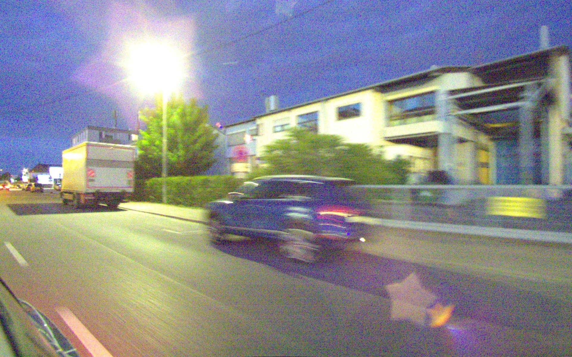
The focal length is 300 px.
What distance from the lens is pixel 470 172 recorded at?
79.5 feet

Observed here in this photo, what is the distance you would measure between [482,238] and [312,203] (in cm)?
516

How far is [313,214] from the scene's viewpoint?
220 inches

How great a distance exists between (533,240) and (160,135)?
23.3 meters

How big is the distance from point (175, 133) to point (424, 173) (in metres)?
19.5

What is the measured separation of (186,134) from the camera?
22.6 meters

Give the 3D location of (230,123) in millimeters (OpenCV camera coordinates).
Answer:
(-6536, -6666, 37869)

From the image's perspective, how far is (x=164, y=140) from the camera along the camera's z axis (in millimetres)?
23402

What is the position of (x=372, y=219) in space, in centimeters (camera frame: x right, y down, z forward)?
(186, 84, 610)

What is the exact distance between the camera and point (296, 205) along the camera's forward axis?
19.3ft

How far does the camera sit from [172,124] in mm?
23356

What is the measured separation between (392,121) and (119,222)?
777 inches

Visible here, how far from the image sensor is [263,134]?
102ft

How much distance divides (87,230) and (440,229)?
10.6 meters

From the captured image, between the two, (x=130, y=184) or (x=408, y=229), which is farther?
(x=130, y=184)

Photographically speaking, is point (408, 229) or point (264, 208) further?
point (408, 229)

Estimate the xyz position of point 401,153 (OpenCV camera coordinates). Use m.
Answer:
(8.43, -1.67, 20.92)

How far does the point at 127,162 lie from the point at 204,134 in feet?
26.8

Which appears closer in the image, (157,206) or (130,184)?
(130,184)

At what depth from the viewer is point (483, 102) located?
71.7 feet

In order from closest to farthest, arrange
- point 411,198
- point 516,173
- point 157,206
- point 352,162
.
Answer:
point 411,198, point 352,162, point 157,206, point 516,173

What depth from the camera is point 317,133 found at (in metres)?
11.6

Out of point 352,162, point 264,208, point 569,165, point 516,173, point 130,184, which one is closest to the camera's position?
point 264,208
